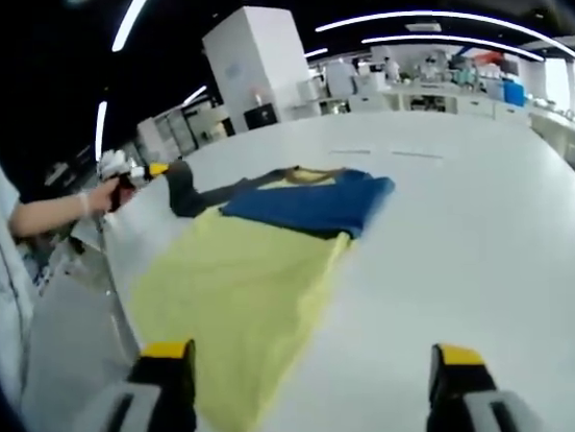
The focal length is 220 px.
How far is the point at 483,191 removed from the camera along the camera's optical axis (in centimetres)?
24.3

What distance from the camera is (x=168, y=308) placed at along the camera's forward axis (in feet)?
0.85

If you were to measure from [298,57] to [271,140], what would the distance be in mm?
2819

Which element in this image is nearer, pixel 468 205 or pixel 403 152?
pixel 468 205

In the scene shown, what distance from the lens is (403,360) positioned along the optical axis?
12.2cm

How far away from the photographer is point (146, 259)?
41.4cm

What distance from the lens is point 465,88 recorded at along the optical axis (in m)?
3.33

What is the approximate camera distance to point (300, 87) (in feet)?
8.01

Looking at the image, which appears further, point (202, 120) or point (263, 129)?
point (202, 120)

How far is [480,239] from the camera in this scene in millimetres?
181

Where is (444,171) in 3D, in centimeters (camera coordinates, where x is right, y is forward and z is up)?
(28.1, 32.0, 9.1)

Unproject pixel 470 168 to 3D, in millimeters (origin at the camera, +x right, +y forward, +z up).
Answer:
(344, 305, 106)

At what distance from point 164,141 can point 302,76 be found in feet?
14.49

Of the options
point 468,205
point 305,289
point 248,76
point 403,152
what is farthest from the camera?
point 248,76

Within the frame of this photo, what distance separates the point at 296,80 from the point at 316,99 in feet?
2.39

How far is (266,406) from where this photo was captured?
0.409 ft

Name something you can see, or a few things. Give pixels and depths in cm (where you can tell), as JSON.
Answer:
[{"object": "floor", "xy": [60, 360]}, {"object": "white table", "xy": [486, 234], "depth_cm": 18.1}, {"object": "dark grey sleeve", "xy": [185, 190], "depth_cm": 53.3}, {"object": "yellow shirt", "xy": [242, 292], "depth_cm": 23.8}, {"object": "white pillar", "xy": [257, 57], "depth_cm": 232.4}]

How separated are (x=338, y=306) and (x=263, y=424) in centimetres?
12.8
